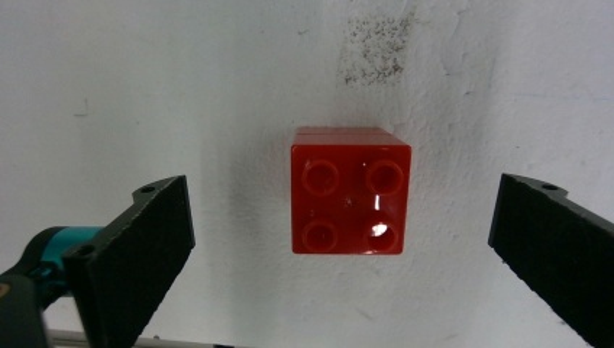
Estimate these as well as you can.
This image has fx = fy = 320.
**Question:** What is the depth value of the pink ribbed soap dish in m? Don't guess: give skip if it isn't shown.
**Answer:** skip

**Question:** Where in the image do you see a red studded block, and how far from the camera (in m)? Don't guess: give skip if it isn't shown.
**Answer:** <351, 193>, 0.081 m

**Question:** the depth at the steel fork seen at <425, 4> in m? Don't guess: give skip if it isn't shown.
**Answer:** skip

